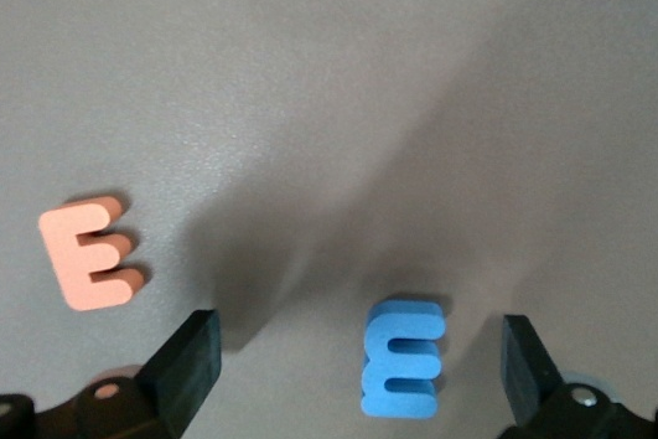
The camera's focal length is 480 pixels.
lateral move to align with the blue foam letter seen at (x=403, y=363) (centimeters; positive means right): +1.4
